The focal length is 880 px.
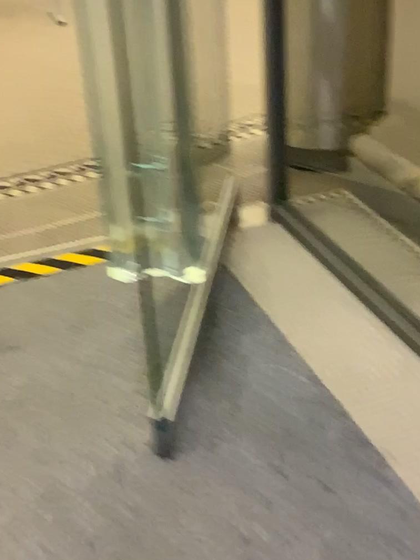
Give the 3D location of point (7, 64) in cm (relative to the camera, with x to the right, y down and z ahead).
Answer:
(-113, -120, 482)

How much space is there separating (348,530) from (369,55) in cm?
171

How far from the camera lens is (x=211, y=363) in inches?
88.7

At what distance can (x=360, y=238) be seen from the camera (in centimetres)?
280

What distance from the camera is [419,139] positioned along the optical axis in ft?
9.05

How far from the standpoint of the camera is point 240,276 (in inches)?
104

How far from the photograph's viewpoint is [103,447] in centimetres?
201

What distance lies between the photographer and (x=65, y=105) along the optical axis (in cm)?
411

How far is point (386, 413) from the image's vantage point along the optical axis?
2053 millimetres

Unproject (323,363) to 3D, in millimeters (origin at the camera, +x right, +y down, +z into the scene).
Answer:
(284, 209, 2234)

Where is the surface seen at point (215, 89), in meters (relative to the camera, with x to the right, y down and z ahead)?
(0.02, -0.68, 3.10)

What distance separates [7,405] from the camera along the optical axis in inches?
85.2

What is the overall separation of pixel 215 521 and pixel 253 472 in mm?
162

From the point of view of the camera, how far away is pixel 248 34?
118 inches

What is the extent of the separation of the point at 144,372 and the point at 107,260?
2.01ft
